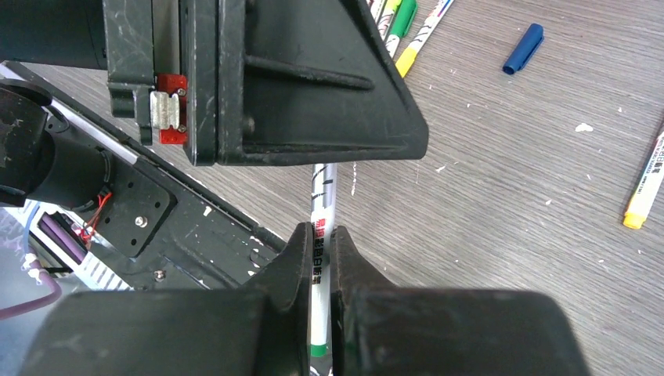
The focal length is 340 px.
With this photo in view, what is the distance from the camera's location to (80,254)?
0.333m

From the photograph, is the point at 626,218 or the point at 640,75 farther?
the point at 640,75

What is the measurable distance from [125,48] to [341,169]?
8.43 inches

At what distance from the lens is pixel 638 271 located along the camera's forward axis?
22.0 centimetres

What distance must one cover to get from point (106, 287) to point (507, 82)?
0.395 metres

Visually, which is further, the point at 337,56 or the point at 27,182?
the point at 27,182

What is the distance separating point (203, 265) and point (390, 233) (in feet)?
0.540

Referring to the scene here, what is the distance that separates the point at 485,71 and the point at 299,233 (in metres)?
0.232

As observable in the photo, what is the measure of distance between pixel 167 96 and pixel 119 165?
0.997 ft

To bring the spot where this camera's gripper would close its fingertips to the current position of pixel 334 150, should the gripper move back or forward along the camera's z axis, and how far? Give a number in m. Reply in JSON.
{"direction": "back", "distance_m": 0.048}

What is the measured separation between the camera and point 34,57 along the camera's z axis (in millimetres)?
96

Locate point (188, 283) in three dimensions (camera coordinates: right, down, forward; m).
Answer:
(-0.122, 0.079, 0.294)

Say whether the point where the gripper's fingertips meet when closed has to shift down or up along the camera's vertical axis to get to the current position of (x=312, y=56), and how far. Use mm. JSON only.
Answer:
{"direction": "up", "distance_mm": 56}

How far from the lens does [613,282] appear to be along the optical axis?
222 mm

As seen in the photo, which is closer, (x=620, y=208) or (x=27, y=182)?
(x=620, y=208)

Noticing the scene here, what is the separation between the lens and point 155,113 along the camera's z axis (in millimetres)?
83

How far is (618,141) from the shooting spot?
9.42 inches

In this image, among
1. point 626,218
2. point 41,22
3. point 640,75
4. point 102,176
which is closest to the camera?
point 41,22

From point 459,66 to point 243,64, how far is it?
255 mm

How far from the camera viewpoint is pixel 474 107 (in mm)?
270

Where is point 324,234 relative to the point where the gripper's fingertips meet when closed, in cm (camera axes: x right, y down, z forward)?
(0.2, -0.2, -2.2)

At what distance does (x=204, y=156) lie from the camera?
74 millimetres

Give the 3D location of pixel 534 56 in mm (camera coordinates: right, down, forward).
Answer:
(165, -108, 267)

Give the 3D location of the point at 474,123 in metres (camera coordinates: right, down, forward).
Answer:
(0.117, -0.055, 0.267)

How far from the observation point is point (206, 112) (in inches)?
2.84

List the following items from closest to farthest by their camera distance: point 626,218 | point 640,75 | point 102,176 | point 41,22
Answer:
point 41,22 < point 626,218 < point 640,75 < point 102,176

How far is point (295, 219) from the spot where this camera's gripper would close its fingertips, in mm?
139
